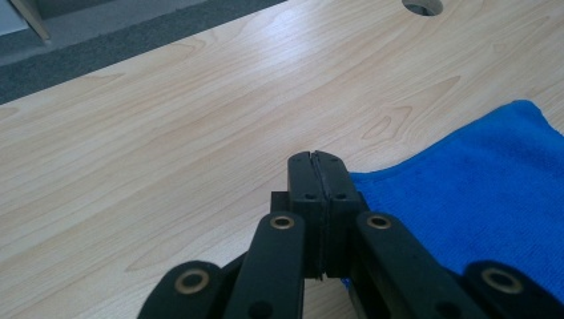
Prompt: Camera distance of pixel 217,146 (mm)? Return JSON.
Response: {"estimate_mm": 228}

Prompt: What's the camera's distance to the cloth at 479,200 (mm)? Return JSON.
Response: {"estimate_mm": 214}

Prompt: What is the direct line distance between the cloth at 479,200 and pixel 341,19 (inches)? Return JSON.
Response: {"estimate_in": 9}

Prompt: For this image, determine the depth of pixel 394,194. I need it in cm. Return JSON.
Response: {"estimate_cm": 21}

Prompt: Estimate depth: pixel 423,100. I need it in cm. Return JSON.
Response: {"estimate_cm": 26}

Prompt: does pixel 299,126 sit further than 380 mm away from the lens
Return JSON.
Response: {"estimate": false}

